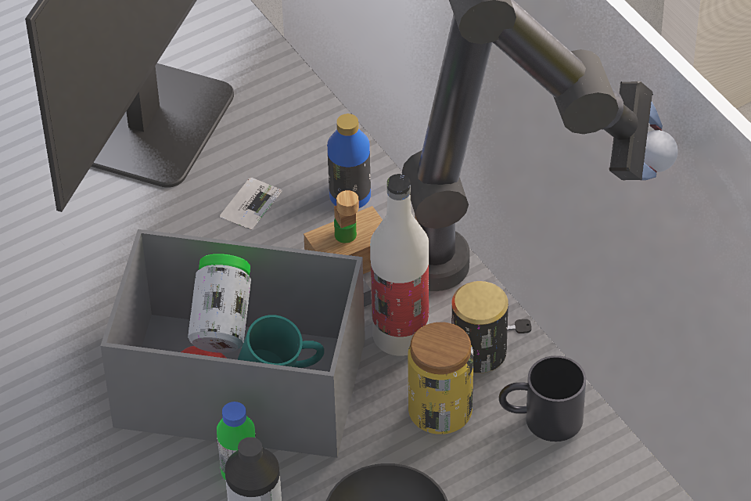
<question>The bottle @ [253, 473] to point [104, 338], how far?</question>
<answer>Best guess: 0.26 meters.</answer>
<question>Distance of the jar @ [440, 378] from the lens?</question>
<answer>It's about 3.26 meters away.</answer>
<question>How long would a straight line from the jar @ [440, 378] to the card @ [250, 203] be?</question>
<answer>Somewhere around 0.50 meters.</answer>
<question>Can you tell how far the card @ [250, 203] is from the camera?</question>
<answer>The card @ [250, 203] sits about 3.62 meters away.</answer>
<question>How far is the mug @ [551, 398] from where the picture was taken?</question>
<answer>About 3.38 meters from the camera.</answer>
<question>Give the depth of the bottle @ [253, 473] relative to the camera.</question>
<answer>Its depth is about 3.16 meters.</answer>
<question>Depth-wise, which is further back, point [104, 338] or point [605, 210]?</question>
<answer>Point [605, 210] is deeper.</answer>
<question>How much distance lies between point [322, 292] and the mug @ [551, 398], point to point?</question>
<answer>Looks like 0.33 meters.</answer>
